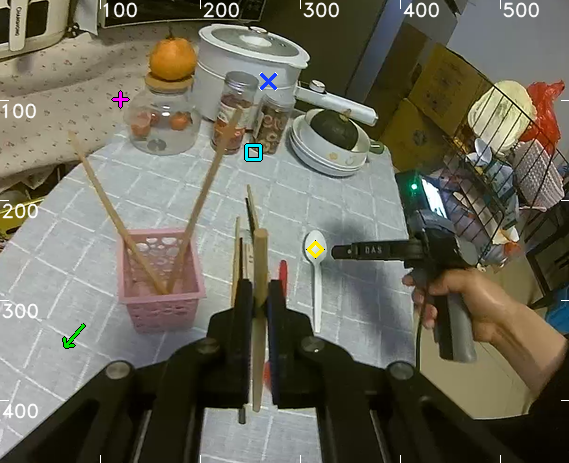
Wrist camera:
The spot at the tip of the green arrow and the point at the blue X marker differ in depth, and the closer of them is the spot at the tip of the green arrow.
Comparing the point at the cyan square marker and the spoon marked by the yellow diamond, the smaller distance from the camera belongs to the spoon marked by the yellow diamond.
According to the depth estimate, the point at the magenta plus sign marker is 548 mm from the camera.
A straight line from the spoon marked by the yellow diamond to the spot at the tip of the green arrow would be 368 mm long.
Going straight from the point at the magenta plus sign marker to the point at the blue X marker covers 366 mm.
